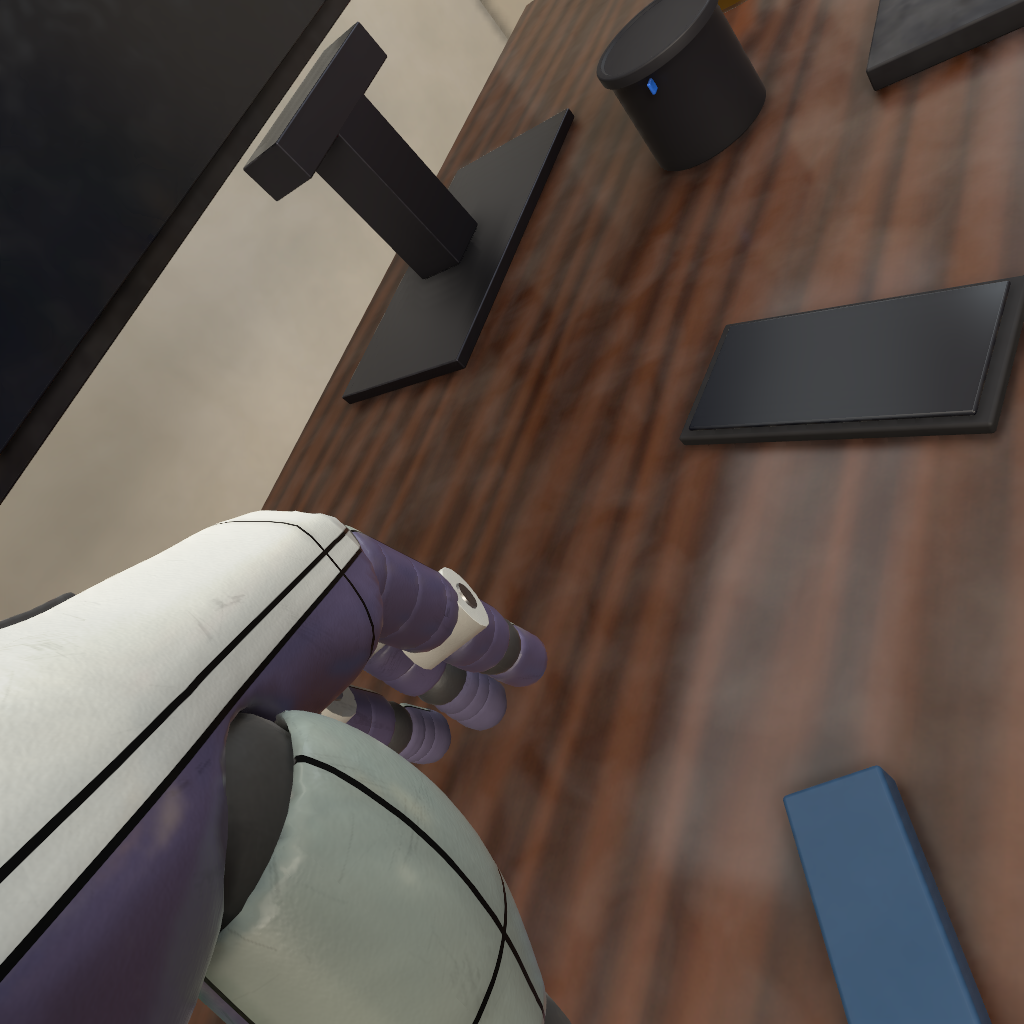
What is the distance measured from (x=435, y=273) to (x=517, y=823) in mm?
610

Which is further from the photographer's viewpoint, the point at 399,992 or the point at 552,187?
the point at 552,187

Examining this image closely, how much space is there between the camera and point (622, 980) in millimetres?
337

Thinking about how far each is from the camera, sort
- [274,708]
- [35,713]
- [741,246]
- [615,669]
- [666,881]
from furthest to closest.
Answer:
[741,246] → [615,669] → [666,881] → [274,708] → [35,713]

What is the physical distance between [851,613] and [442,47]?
2.124 meters

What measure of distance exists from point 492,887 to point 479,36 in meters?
2.462

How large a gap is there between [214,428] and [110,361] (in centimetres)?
21.1

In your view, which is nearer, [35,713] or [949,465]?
[35,713]

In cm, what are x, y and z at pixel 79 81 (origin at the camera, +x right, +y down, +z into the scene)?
(-31.2, -31.1, 57.9)

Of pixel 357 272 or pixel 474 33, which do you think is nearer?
pixel 357 272

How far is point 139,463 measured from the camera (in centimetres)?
141.3

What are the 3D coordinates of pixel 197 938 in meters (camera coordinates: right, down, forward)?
(-0.026, 0.035, 0.065)

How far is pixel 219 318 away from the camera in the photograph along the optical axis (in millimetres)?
1547

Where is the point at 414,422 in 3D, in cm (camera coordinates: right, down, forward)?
(-8.9, -8.2, 73.2)

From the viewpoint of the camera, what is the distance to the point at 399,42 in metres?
1.950

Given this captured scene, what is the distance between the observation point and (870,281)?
46.3 cm

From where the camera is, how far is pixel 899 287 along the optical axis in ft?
1.463

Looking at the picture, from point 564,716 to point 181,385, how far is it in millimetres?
1273

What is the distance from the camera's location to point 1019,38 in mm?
493

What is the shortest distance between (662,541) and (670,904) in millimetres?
190

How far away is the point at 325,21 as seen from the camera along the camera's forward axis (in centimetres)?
75.3

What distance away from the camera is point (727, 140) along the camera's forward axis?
25.08 inches

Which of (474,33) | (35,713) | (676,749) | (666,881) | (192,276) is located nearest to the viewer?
(35,713)
